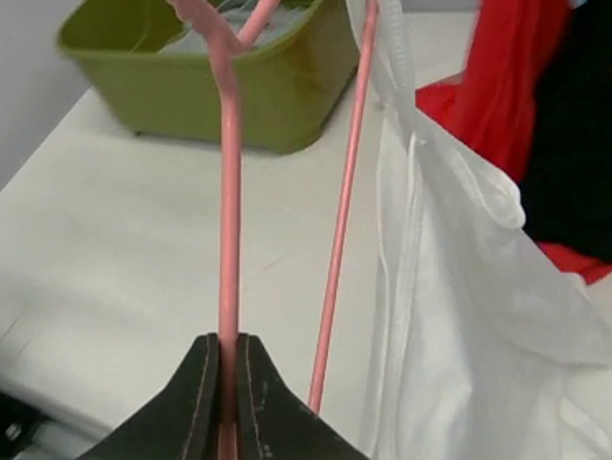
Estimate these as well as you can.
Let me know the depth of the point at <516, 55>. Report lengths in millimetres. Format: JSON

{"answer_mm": 554}

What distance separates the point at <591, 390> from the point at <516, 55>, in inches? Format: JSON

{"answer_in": 11.1}

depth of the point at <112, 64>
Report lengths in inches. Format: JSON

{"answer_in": 31.1}

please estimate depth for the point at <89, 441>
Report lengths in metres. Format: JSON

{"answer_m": 0.609}

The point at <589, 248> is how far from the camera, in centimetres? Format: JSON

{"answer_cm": 59.8}

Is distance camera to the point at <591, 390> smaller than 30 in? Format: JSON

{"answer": true}

